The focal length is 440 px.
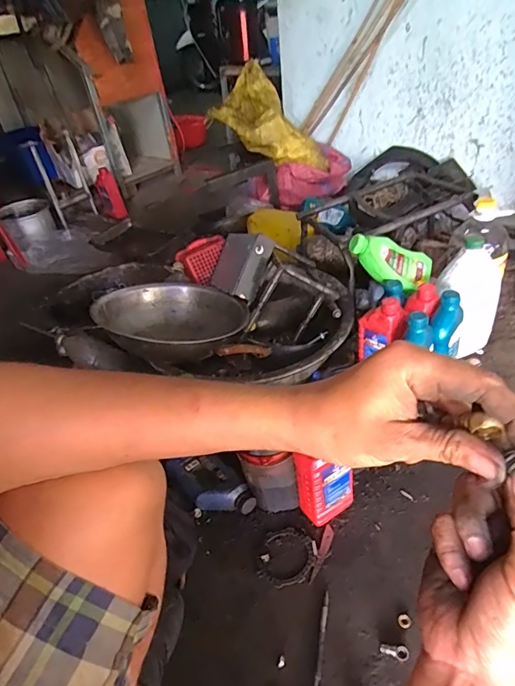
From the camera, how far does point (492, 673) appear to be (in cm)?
21.4

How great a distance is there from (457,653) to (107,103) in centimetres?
254.5

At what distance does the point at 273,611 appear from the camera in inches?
27.85

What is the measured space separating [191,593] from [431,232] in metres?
1.405

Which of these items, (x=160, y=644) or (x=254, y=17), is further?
(x=254, y=17)

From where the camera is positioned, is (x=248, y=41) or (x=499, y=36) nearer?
(x=499, y=36)

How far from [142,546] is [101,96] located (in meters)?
2.366

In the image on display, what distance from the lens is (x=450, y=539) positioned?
0.839 ft

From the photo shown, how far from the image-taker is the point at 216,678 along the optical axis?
64.6cm

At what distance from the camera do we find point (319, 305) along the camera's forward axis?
1158 millimetres

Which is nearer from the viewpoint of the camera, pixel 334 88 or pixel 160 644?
pixel 160 644

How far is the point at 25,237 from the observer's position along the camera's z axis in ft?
6.508

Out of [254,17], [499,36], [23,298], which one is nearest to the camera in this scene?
[499,36]

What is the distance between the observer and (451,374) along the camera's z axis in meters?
0.242

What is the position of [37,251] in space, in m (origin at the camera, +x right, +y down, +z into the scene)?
(-0.897, -0.364, 1.945)

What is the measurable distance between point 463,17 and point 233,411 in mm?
1732

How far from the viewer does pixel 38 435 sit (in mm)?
290

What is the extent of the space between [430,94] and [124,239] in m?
1.266

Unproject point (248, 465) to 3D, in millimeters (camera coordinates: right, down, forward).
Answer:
(-14, 227, 788)

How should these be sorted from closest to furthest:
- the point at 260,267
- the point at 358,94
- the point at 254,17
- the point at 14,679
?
the point at 14,679 → the point at 260,267 → the point at 358,94 → the point at 254,17

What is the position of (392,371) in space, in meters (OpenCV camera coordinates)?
(0.082, 0.018, 0.257)

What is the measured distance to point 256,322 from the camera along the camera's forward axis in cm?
113.7

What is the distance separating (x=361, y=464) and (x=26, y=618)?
243 mm
